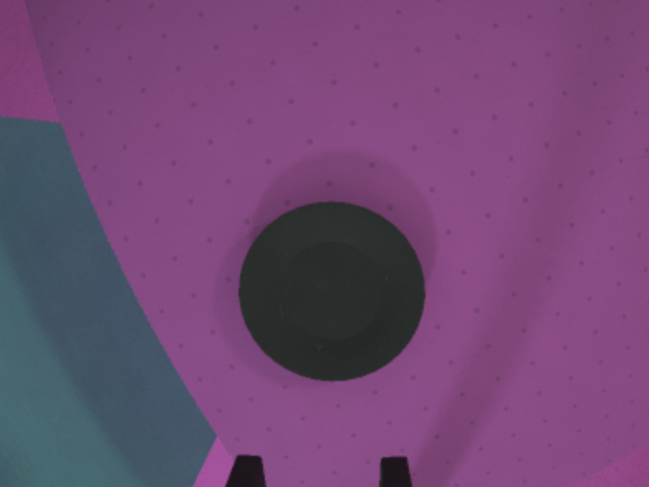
[request] Before grasping the point at (249,22), what lateral and vertical alignment move is needed?
[reply] Move 7.7 cm left and 23.3 cm up to align with the point at (249,22).
[request] How far ahead of the fingertips, along the approach axis, is the plate @ (331,290)?
[reply] I'd say 23.4 cm.
[request] would 40 cm of forward travel leave the gripper short of the point at (249,22)
Return a boolean.
[reply] false
